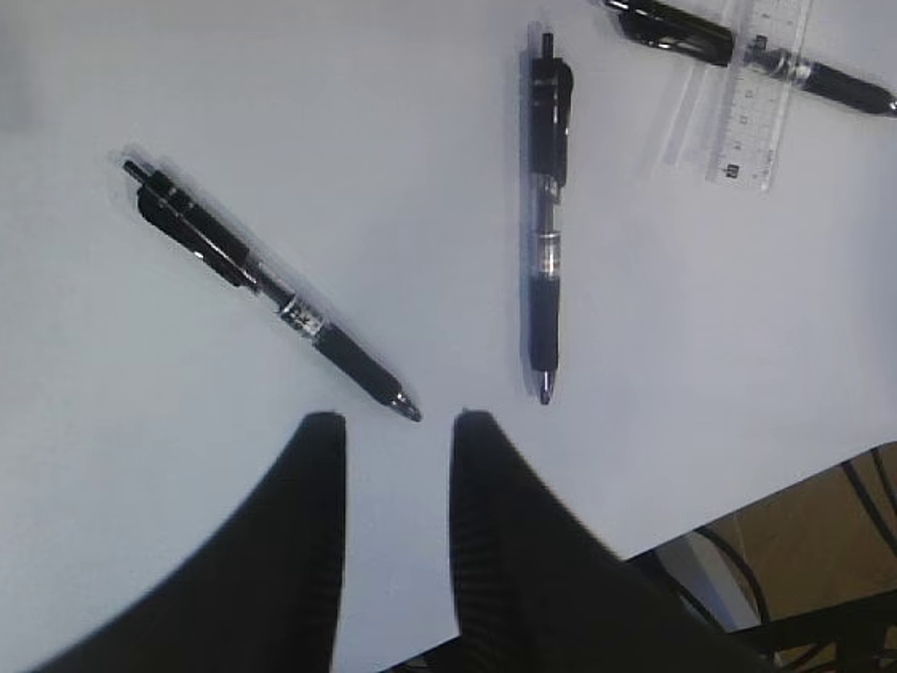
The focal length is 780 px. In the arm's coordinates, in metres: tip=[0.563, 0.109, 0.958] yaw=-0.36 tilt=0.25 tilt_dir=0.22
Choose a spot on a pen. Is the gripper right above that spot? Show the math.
Pen: at (167, 205)
Spot straight below the gripper: (293, 240)
Gap right in the image ≈ -0.044 m
Gap up in the image ≈ 0.014 m
Image right, in the arm's axes = (cos(yaw), sin(yaw)) = (cos(-0.36), sin(-0.36)) = (0.936, -0.352)
Image up, in the arm's axes = (-sin(yaw), cos(yaw)) = (0.352, 0.936)
Move = gap right × image right + gap up × image up = -0.044 × (0.936, -0.352) + 0.014 × (0.352, 0.936) = (-0.036, 0.029) m
New position = tip + move = (0.563, 0.109) + (-0.036, 0.029) = (0.527, 0.138) m
Length of the move = √((-0.036)² + 0.029²) = 0.046 m
Lined up (within 0.02 m)? 0.046 ≥ 0.02, so no
